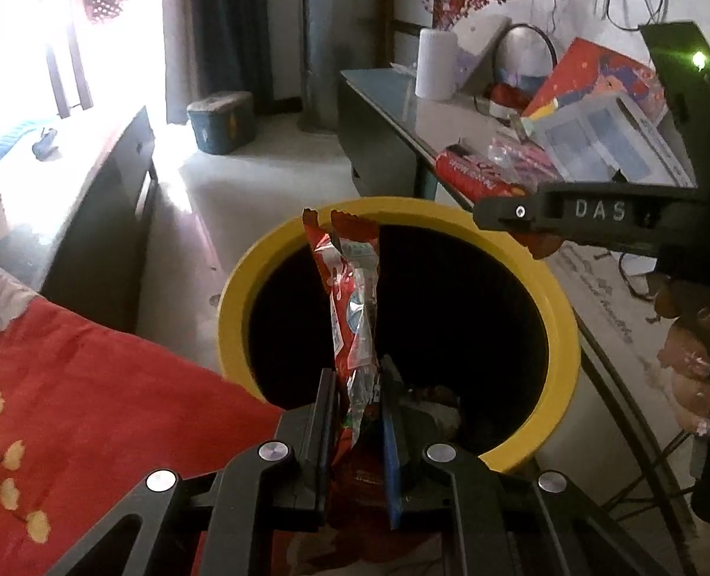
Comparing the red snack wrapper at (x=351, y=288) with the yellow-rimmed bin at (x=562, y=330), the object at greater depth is the yellow-rimmed bin.
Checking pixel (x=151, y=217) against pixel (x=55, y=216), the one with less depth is pixel (x=55, y=216).
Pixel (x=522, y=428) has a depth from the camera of 19.6cm.
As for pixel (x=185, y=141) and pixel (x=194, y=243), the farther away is pixel (x=185, y=141).
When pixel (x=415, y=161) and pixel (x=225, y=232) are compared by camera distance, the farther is pixel (x=225, y=232).
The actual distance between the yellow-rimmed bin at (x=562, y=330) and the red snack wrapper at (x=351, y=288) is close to 19.8cm.
